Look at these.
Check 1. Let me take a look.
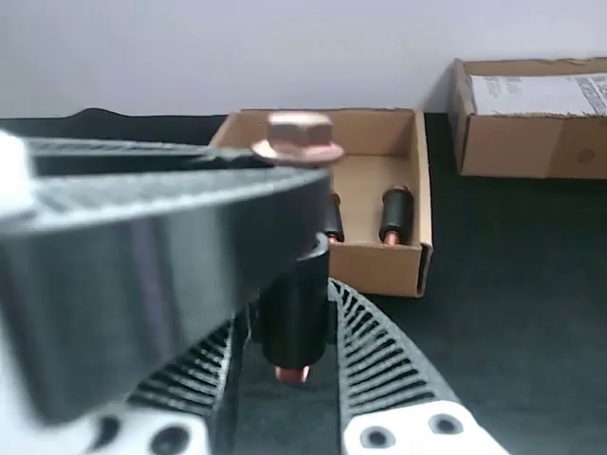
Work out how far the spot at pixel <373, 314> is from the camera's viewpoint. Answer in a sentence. The spot at pixel <373, 314> sits about 110 millimetres away.
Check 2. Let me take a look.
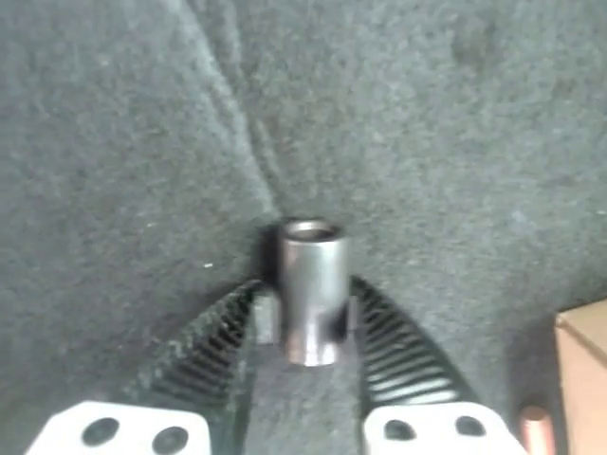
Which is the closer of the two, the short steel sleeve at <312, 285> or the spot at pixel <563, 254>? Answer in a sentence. The short steel sleeve at <312, 285> is nearer.
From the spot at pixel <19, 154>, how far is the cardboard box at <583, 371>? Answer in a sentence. It comes to 179 millimetres.
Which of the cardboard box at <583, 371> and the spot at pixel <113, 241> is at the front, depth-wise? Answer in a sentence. The nearer one is the spot at pixel <113, 241>.
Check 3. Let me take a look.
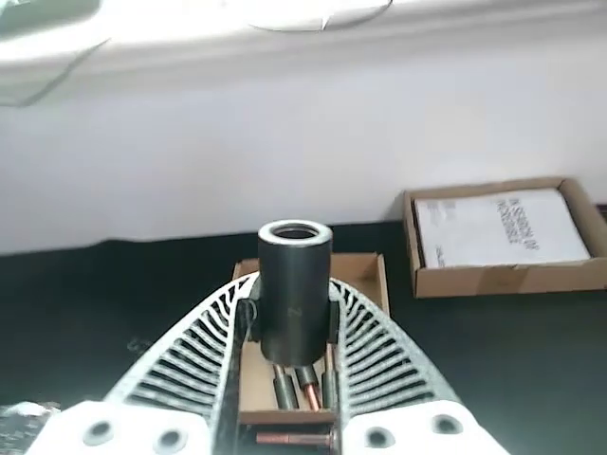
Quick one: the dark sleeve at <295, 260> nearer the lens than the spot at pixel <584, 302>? yes
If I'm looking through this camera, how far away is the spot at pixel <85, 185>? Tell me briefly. 486 millimetres, roughly.
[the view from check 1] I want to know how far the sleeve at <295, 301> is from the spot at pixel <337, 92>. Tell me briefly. Approximately 326 millimetres.
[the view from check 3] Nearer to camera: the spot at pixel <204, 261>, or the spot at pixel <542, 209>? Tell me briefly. Going with the spot at pixel <542, 209>.
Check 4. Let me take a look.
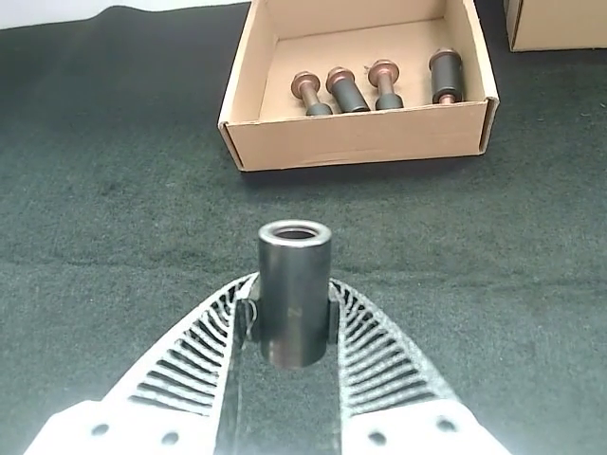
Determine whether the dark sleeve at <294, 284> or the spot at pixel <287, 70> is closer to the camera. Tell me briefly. The dark sleeve at <294, 284>.
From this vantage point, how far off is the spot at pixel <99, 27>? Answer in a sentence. It's roughly 439 millimetres from the lens.
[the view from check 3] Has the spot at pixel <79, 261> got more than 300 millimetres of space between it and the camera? yes
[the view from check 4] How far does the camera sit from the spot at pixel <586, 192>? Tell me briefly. Estimated at 225 millimetres.
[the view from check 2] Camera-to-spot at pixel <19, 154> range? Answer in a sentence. The spot at pixel <19, 154> sits about 109 millimetres away.
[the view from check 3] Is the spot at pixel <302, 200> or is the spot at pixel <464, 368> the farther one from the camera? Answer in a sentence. The more distant is the spot at pixel <302, 200>.
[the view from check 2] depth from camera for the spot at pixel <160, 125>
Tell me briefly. Estimated at 110 millimetres.
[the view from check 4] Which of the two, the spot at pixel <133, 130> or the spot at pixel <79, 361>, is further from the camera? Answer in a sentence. The spot at pixel <133, 130> is the farther one.
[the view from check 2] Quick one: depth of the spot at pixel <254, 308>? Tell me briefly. Estimated at 111 millimetres.
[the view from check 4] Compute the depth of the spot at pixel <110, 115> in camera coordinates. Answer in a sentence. The depth is 345 millimetres.
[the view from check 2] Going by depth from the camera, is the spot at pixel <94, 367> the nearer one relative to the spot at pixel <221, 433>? no
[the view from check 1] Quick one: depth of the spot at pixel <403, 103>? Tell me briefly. About 401 millimetres.
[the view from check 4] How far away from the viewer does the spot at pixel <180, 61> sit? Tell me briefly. Looks like 373 millimetres.
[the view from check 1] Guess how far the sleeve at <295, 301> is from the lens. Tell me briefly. Around 114 millimetres.
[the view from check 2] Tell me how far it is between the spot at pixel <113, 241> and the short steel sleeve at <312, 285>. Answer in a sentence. They're about 56 millimetres apart.
